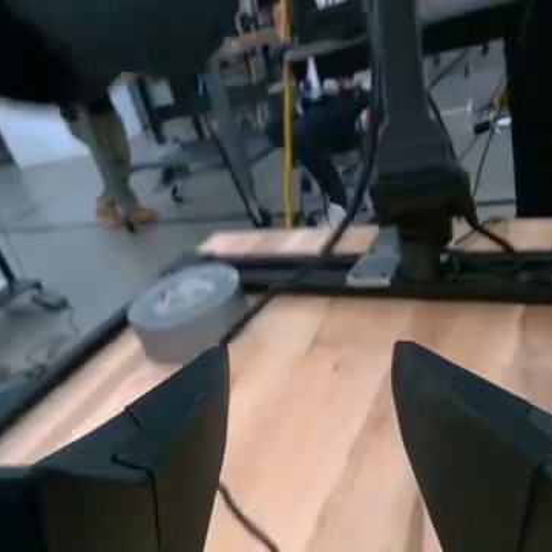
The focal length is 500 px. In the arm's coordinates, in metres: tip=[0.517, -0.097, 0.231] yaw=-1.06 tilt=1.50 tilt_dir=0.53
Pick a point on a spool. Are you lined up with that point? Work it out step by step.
Spool: pixel (184, 312)
Going straight down, the gripper lands: below the picture
Gap right in the picture ≈ -0.148 m
Gap up in the picture ≈ 0.387 m
Picture right, in the arm's axes = (cos(yaw), sin(yaw)) = (cos(-1.06), sin(-1.06)) = (0.489, -0.872)
Picture up, in the arm's axes = (-sin(yaw), cos(yaw)) = (0.872, 0.489)
Move = gap right × picture right + gap up × picture up = -0.148 × (0.489, -0.872) + 0.387 × (0.872, 0.489) = (0.265, 0.318) m
Goal = tip + move = (0.517, -0.097) + (0.265, 0.318) = (0.782, 0.221) m
Distance to move = √(0.265² + 0.318²) = 0.414 m
Lined up (within 0.02 m)? 0.414 ≥ 0.02, so no
